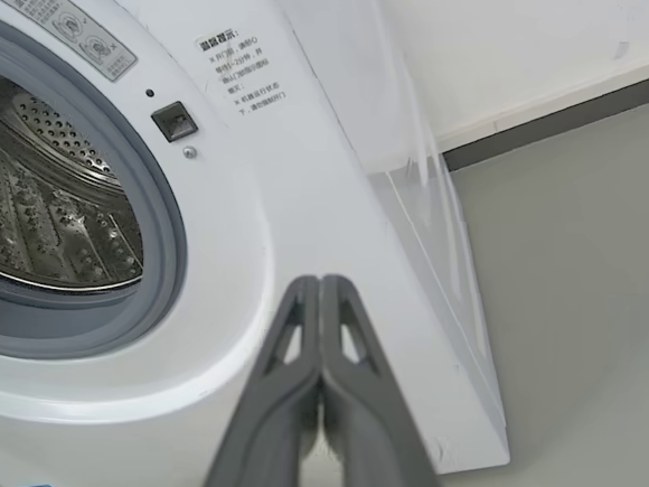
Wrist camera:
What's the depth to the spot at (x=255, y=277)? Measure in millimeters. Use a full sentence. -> From the lens, the spot at (x=255, y=277) is about 433 millimeters away.
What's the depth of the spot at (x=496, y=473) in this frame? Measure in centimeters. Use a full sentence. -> From where the picture was taken, the spot at (x=496, y=473) is about 58.8 centimeters away.
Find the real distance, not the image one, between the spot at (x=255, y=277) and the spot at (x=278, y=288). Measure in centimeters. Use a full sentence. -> In the real scene, the spot at (x=255, y=277) and the spot at (x=278, y=288) are separated by 3.2 centimeters, point to point.
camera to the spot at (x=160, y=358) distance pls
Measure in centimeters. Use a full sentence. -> Relative to the camera, the spot at (x=160, y=358) sits at a depth of 51.7 centimeters.
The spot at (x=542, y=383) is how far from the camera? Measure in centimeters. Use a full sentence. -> The z-distance from the camera to the spot at (x=542, y=383) is 64.5 centimeters.
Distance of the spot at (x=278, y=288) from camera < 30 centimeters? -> No
